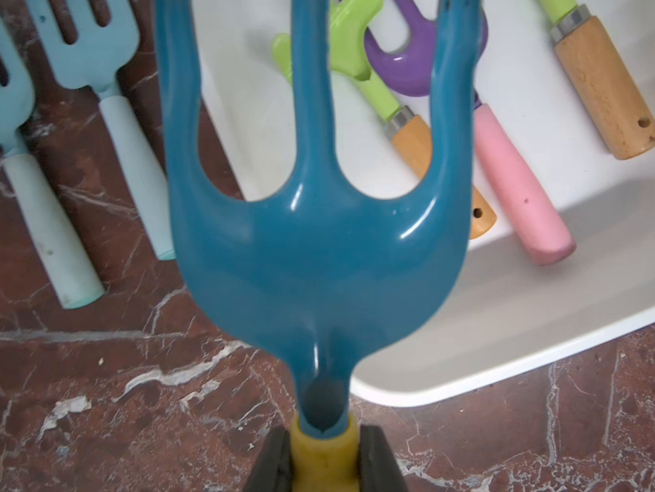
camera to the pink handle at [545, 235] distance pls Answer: Approx. 19.9 centimeters.
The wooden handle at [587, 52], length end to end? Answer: Approx. 7.8 centimeters.
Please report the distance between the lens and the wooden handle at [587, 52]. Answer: Approx. 18.9 centimeters.
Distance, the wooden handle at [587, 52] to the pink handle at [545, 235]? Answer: Approx. 10.1 centimeters.
